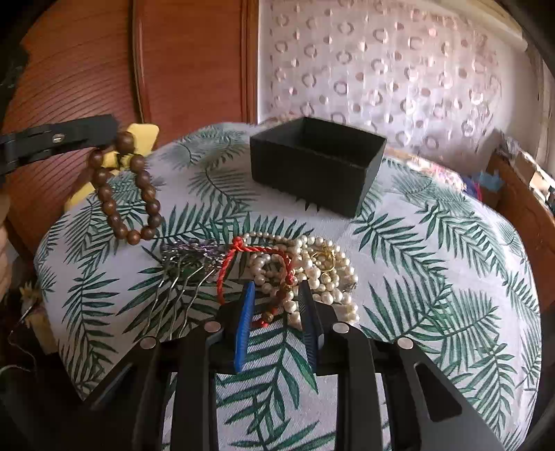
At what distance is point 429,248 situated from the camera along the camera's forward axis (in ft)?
0.58

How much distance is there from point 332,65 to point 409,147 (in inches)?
41.59

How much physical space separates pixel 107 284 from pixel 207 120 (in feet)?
3.63

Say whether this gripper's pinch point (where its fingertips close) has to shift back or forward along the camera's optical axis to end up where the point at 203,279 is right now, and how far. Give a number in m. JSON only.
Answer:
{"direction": "forward", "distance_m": 0.022}

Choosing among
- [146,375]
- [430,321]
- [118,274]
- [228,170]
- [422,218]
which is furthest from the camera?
[228,170]

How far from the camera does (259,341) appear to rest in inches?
4.84

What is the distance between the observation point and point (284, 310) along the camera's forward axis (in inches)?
5.45

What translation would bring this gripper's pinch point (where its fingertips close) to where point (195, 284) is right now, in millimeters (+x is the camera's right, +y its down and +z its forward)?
(-63, 2, 22)

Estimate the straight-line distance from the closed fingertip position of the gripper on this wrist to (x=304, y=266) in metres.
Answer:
0.02

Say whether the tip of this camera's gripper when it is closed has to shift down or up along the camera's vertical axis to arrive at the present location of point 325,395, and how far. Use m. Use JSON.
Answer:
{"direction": "down", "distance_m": 0.058}

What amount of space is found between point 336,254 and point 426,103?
6.682ft

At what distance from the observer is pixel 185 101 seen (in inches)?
32.22

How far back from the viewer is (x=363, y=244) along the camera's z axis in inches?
7.10

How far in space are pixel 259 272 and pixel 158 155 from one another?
0.32m

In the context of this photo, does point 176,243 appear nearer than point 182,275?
No

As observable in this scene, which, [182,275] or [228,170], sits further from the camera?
[228,170]

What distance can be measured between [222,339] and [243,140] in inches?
13.87

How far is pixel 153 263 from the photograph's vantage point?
164 mm

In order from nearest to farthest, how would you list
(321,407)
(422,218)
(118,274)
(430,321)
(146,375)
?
(146,375), (321,407), (430,321), (118,274), (422,218)

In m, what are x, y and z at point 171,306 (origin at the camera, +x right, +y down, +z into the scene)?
(-0.077, 0.053, 0.137)

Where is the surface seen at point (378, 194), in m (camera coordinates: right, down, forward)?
(0.124, -0.048, 0.237)

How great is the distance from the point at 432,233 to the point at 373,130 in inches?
76.99

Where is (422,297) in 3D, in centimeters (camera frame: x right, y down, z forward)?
(11.9, 5.2, 13.9)

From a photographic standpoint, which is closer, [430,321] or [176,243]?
[430,321]

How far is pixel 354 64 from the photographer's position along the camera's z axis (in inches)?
53.99

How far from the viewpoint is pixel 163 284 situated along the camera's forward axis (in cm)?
14.9

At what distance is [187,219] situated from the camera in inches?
8.05
